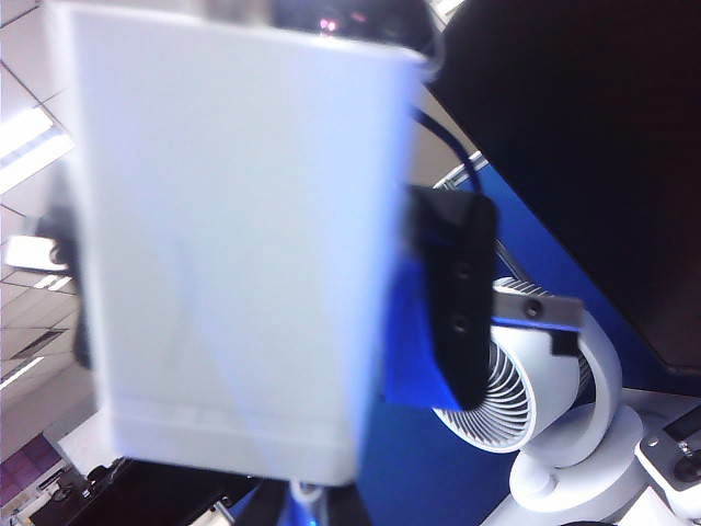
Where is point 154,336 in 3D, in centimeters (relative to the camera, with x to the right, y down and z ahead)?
(-2.9, 1.1, 7.3)

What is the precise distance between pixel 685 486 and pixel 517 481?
0.288m

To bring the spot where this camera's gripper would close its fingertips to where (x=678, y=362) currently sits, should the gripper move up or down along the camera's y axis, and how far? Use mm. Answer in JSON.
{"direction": "down", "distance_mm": 53}

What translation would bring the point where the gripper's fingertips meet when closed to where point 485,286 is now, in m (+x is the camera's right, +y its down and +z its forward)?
(0.043, -0.030, 0.037)

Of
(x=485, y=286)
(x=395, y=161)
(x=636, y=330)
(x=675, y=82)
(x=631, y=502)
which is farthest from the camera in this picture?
(x=631, y=502)

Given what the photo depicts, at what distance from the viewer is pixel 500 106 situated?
398mm

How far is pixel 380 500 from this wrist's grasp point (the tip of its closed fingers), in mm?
713

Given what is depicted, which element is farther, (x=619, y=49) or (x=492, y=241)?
(x=619, y=49)

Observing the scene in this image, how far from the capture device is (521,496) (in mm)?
682

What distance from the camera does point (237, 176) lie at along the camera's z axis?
0.207 feet

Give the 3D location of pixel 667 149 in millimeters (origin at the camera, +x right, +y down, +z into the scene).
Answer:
(191, -69, 308)

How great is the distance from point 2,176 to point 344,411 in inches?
145.63

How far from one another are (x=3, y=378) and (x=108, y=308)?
217.23 inches

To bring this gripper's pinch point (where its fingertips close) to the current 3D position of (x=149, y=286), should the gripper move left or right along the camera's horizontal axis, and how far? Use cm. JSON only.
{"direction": "left", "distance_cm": 2.0}

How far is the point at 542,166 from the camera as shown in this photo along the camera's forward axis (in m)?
0.407

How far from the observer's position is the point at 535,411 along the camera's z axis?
1.949ft

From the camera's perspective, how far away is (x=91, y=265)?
0.069 m

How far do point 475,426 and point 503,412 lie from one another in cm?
4.9

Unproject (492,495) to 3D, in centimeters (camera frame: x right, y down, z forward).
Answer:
(20.7, 35.9, 76.7)

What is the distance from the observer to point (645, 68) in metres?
0.283

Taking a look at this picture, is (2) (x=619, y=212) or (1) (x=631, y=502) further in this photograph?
(1) (x=631, y=502)

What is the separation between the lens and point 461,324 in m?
0.132

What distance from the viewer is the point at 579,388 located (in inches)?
25.63

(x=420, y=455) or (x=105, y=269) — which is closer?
(x=105, y=269)

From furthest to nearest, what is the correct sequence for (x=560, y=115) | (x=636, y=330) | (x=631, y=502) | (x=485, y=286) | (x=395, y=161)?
1. (x=631, y=502)
2. (x=636, y=330)
3. (x=560, y=115)
4. (x=485, y=286)
5. (x=395, y=161)

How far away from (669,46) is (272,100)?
28.6cm

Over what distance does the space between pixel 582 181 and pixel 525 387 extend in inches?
11.66
